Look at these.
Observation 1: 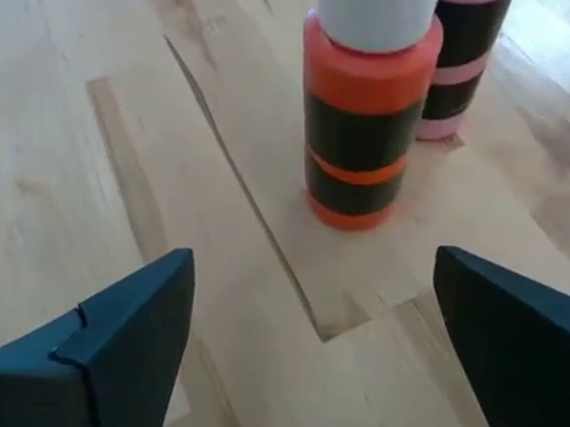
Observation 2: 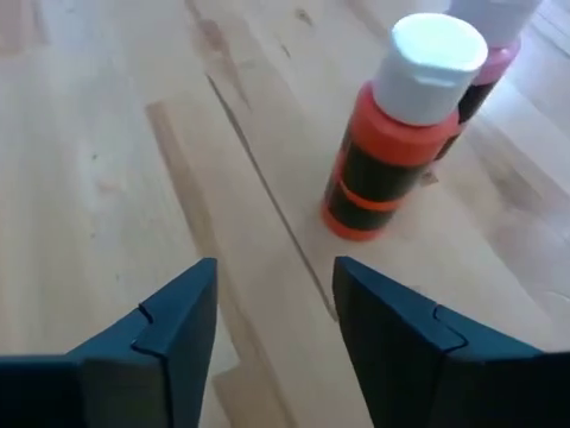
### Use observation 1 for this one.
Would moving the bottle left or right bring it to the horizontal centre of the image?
left

